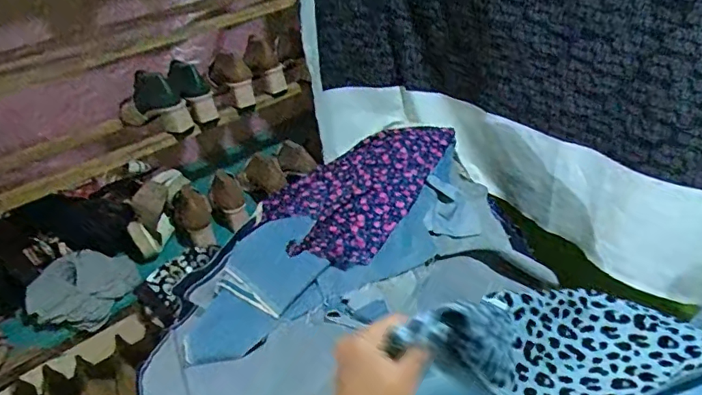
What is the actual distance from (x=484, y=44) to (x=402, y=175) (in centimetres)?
38.3

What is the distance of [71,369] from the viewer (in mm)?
1433

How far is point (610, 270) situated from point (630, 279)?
0.04 meters

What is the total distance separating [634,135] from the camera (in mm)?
887

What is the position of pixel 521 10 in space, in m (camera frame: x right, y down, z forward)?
(0.337, -0.369, 1.008)

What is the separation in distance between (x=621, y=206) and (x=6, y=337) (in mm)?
1198

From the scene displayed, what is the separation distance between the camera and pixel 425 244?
88.7 cm

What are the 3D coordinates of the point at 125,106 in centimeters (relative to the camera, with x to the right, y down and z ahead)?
(-57.8, -23.4, 131.0)

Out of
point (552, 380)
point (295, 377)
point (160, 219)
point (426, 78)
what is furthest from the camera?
point (426, 78)

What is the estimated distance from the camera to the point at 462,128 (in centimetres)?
128.9

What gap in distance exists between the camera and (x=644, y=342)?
0.74m

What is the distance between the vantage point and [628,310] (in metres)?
0.78

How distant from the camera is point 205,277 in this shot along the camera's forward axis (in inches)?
38.80

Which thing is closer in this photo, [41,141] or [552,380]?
[552,380]

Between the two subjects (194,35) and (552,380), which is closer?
(552,380)

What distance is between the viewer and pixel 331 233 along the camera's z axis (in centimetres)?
89.4

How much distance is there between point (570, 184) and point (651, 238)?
0.18 m

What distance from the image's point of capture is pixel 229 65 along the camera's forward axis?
127.8 cm

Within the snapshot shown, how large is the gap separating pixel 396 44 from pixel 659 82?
683 mm

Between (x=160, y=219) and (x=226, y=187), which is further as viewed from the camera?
(x=226, y=187)

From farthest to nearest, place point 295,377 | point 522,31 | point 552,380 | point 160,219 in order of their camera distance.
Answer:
point 160,219, point 522,31, point 295,377, point 552,380

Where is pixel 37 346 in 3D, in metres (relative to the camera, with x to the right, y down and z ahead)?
(-0.626, 0.298, 1.021)

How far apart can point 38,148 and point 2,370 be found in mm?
523
